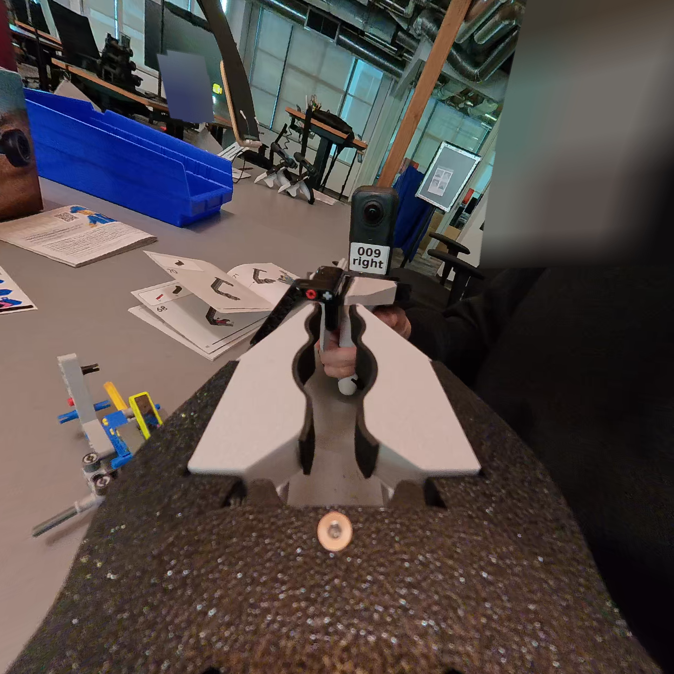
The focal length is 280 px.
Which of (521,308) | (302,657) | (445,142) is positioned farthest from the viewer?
(445,142)

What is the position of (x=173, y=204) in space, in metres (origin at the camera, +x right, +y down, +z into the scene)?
(-0.266, -0.215, 0.460)

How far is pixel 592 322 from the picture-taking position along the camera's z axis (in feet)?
0.752

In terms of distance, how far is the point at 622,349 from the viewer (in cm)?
20.5

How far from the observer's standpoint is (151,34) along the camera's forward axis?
176.28 inches

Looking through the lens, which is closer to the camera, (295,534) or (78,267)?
(295,534)

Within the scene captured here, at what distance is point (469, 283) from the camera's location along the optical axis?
1170mm

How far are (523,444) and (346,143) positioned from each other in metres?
3.047

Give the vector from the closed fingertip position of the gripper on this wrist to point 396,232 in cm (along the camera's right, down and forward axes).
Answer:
(56.8, -97.6, 252.9)

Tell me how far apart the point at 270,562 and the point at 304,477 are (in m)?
0.176

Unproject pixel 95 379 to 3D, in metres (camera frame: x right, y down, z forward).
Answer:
(-0.180, 0.032, 0.211)

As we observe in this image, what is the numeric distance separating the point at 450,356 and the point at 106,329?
13.89 inches

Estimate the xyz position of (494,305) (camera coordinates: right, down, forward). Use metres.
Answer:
(0.195, -0.039, 0.351)

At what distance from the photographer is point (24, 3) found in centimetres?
365.0

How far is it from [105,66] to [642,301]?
12.224 feet

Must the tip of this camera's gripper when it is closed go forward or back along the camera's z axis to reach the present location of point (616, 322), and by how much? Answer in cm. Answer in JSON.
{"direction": "forward", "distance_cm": 6.2}

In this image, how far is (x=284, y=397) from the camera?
0.082 meters

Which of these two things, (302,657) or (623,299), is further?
(623,299)

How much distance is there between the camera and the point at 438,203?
1.762 metres

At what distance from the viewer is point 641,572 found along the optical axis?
15.8 cm

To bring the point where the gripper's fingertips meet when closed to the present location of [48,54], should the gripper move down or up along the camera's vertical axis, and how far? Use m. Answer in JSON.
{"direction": "up", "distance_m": 2.898}

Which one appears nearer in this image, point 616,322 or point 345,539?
point 345,539

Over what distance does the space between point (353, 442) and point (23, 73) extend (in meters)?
6.459

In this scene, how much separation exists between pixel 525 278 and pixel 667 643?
0.290m

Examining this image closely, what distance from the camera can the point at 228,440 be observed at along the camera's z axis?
70 millimetres

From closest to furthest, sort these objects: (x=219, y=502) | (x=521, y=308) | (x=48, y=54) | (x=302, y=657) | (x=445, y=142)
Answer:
(x=302, y=657) < (x=219, y=502) < (x=521, y=308) < (x=445, y=142) < (x=48, y=54)

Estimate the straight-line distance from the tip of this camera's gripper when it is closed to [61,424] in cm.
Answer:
18.9
